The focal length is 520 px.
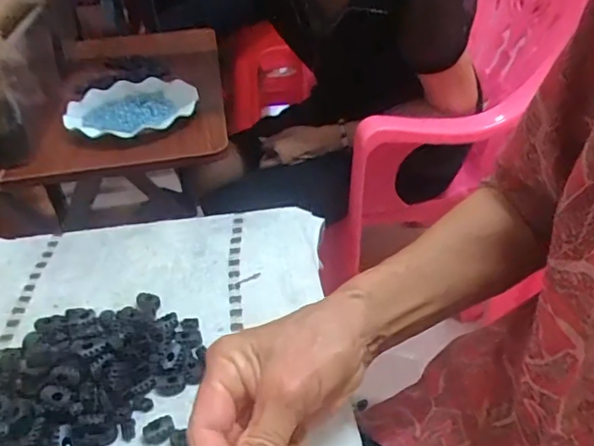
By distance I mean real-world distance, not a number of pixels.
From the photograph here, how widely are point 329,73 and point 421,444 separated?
58.4 cm

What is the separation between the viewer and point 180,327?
1.485 ft

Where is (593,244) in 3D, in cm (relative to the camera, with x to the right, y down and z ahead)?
(15.2, 1.1, 26.7)

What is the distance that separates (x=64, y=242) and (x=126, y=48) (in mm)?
615

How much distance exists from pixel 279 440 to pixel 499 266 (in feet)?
0.683

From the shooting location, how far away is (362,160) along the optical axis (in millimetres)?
795

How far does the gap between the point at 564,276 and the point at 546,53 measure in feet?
2.319

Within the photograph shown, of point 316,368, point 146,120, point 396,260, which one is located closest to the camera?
point 316,368

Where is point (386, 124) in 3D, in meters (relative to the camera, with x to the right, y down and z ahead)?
(0.129, -0.142, 0.751)

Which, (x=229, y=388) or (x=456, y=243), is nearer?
(x=229, y=388)

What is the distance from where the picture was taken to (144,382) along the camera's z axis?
1.322ft

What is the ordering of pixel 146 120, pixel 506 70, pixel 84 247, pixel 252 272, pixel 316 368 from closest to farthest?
pixel 316 368
pixel 252 272
pixel 84 247
pixel 146 120
pixel 506 70

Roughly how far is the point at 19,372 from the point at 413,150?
638mm

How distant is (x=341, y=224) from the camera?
876 mm

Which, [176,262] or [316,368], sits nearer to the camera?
[316,368]

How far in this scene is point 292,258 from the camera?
0.526 m

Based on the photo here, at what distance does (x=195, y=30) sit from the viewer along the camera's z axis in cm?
104.8

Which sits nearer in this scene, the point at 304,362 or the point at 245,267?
the point at 304,362

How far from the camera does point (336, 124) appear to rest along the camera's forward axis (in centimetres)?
85.0

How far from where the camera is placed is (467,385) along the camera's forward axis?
17.16 inches

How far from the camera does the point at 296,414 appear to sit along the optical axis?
0.265 meters

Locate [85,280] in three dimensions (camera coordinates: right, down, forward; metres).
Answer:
(-0.211, 0.058, 0.520)

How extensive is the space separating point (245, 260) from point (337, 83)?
442 millimetres
